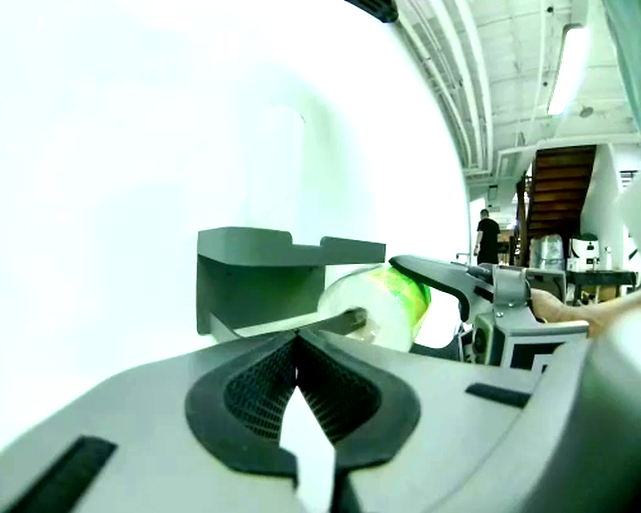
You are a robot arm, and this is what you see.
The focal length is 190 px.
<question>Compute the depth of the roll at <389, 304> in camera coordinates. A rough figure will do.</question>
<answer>6 inches</answer>
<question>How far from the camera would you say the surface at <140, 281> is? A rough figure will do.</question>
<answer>5 inches</answer>
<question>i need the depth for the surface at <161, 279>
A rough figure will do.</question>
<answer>5 inches</answer>
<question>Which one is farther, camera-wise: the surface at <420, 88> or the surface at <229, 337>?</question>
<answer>The surface at <420, 88></answer>
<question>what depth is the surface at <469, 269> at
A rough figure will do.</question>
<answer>6 inches</answer>
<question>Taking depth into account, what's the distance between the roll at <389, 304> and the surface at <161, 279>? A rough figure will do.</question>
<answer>8 inches</answer>
